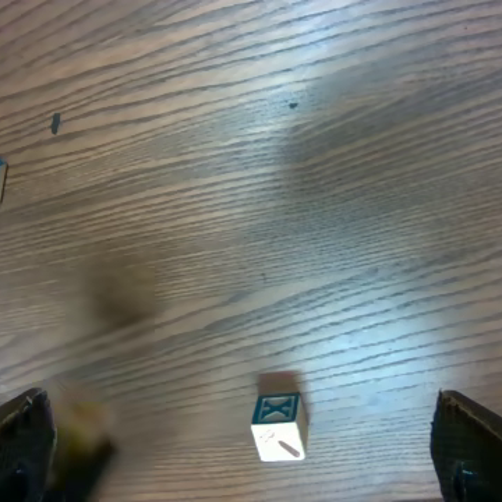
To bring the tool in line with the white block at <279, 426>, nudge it right.
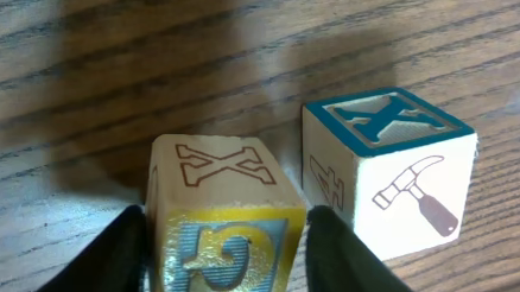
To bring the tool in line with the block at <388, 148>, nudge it right.
